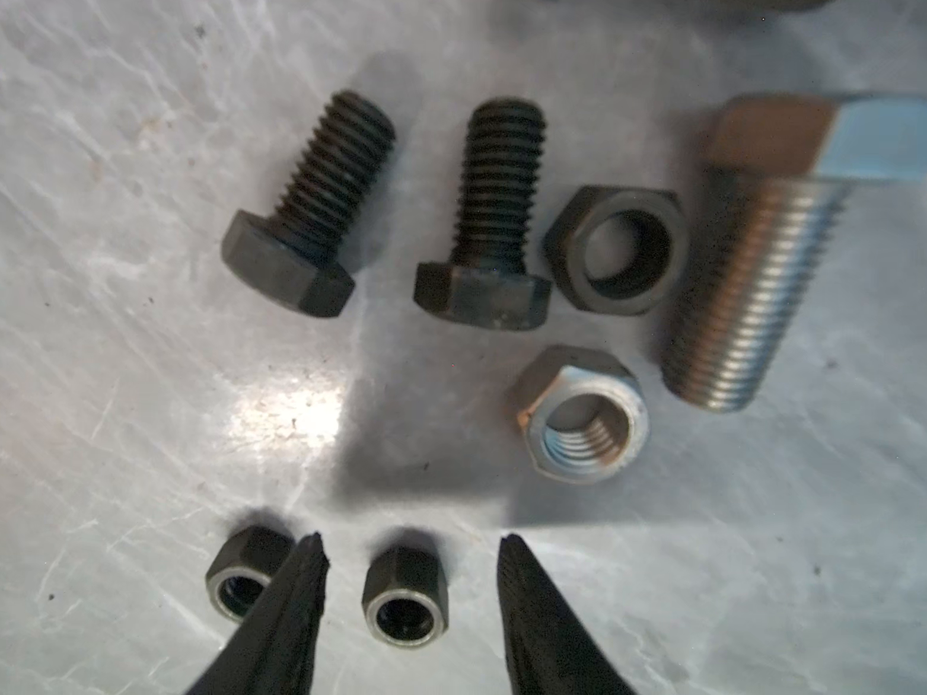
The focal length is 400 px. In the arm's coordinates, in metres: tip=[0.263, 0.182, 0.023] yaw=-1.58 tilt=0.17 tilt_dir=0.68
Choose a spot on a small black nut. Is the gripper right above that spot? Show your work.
Small black nut: at (404, 599)
Spot straight below the gripper: (411, 518)
Error right in the picture ≈ -0.001 m
Error up in the picture ≈ -0.023 m
Picture right, in the arm's axes = (cos(yaw), sin(yaw)) = (cos(-1.58), sin(-1.58)) = (-0.009, -1.000)
Picture up, in the arm's axes = (-sin(yaw), cos(yaw)) = (1.000, -0.009)
Move = error right × picture right + error up × picture up = -0.001 × (-0.009, -1.000) + (-0.023) × (1.000, -0.009) = (-0.023, 0.001) m
Target = tip + move = (0.263, 0.182) + (-0.023, 0.001) = (0.240, 0.183) m
Distance to move = √((-0.023)² + 0.001²) = 0.023 m
Lined up (within 0.02 m)? 0.023 ≥ 0.02, so no
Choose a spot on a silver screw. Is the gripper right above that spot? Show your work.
Silver screw: at (760, 261)
Spot straight below the gripper: (411, 518)
Error right in the picture ≈ 0.057 m
Error up in the picture ≈ 0.068 m
Picture right, in the arm's axes = (cos(yaw), sin(yaw)) = (cos(-1.58), sin(-1.58)) = (-0.009, -1.000)
Picture up, in the arm's axes = (-sin(yaw), cos(yaw)) = (1.000, -0.009)
Move = error right × picture right + error up × picture up = 0.057 × (-0.009, -1.000) + 0.068 × (1.000, -0.009) = (0.067, -0.058) m
Target = tip + move = (0.263, 0.182) + (0.067, -0.058) = (0.330, 0.124) m
Distance to move = √(0.067² + (-0.058)²) = 0.089 m
Lined up (within 0.02 m)? 0.089 ≥ 0.02, so no
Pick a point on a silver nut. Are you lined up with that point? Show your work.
Silver nut: at (584, 415)
Spot straight below the gripper: (411, 518)
Error right in the picture ≈ 0.040 m
Error up in the picture ≈ 0.031 m
Picture right, in the arm's axes = (cos(yaw), sin(yaw)) = (cos(-1.58), sin(-1.58)) = (-0.009, -1.000)
Picture up, in the arm's axes = (-sin(yaw), cos(yaw)) = (1.000, -0.009)
Move = error right × picture right + error up × picture up = 0.040 × (-0.009, -1.000) + 0.031 × (1.000, -0.009) = (0.031, -0.040) m
Target = tip + move = (0.263, 0.182) + (0.031, -0.040) = (0.294, 0.142) m
Distance to move = √(0.031² + (-0.040)²) = 0.051 m
Lined up (within 0.02 m)? 0.051 ≥ 0.02, so no
